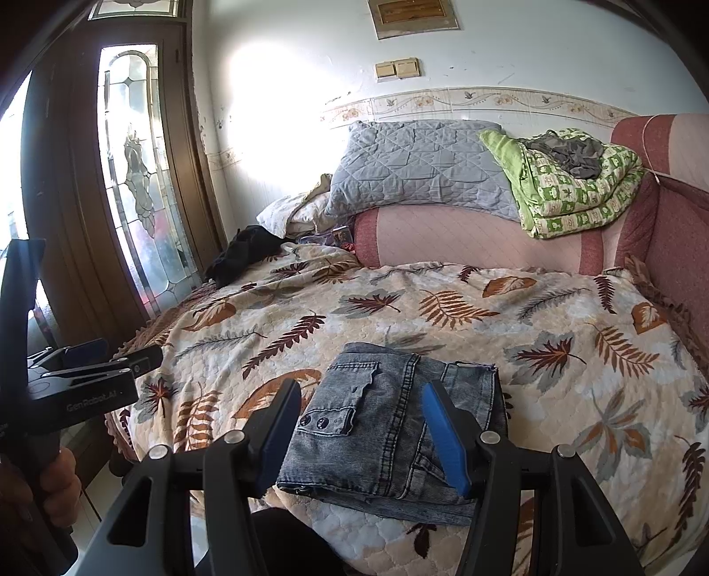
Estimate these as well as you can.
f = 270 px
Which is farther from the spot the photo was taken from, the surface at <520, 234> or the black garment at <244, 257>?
black garment at <244, 257>
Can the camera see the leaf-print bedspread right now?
yes
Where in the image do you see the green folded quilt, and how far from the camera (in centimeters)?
<572, 186>, 44.8 cm
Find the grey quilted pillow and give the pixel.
<421, 169>
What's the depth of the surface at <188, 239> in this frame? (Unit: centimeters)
113.2
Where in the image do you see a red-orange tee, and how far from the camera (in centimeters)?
not visible
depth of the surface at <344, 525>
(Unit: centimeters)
21.6
